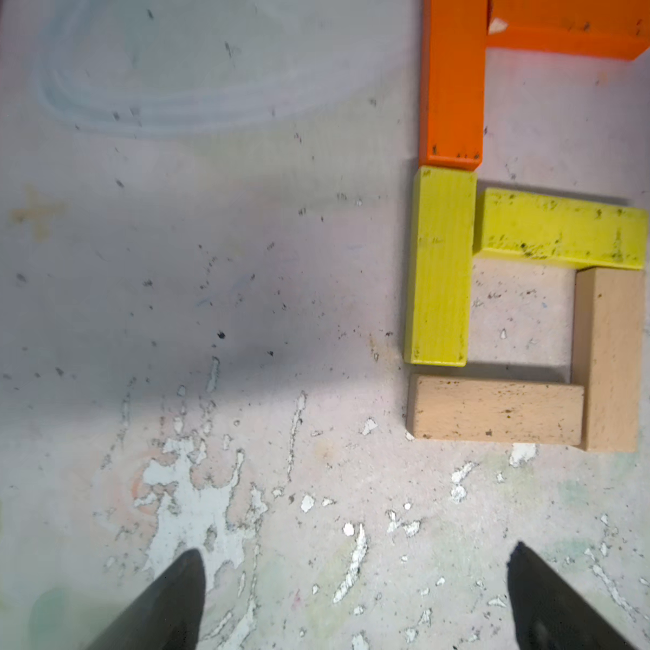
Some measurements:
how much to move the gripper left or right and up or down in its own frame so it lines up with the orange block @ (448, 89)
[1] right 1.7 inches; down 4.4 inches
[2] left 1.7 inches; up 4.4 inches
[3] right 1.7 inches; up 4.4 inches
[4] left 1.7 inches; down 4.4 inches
[3]
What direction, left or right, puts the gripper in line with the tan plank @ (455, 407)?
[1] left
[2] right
[2]
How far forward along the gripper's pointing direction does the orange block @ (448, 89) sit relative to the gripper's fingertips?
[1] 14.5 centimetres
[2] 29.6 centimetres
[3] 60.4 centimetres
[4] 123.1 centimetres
[1]
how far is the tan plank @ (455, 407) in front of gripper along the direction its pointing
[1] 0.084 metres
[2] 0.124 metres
[1]
